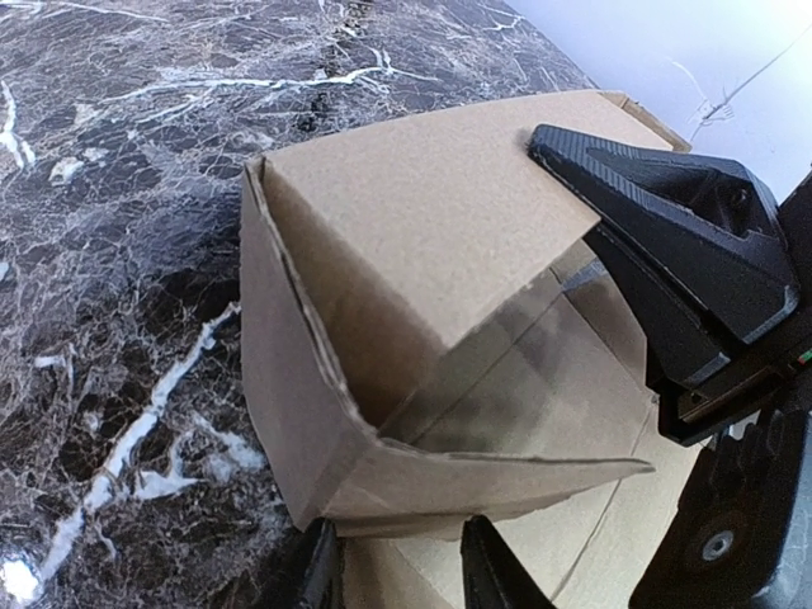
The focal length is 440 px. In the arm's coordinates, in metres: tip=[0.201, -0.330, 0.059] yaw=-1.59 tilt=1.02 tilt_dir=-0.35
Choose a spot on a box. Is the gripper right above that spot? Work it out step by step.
Box: at (390, 348)
Going straight down, the gripper lands at: (336, 536)
Gap right in the image ≈ -0.023 m (measured parallel to the ground, though from here the point appears right of the landing spot)
Gap up in the image ≈ 0.030 m
Image right, in the arm's axes = (cos(yaw), sin(yaw)) = (cos(-1.59), sin(-1.59)) = (-0.019, -1.000)
Image up, in the arm's axes = (-sin(yaw), cos(yaw)) = (1.000, -0.019)
Move = gap right · image right + gap up · image up = -0.023 · (-0.019, -1.000) + 0.030 · (1.000, -0.019) = (0.030, 0.022) m
Target = tip + move = (0.201, -0.330) + (0.030, 0.022) = (0.231, -0.308) m
Distance to move = √(0.030² + 0.022²) = 0.037 m
Lined up (within 0.02 m)? 0.037 ≥ 0.02, so no
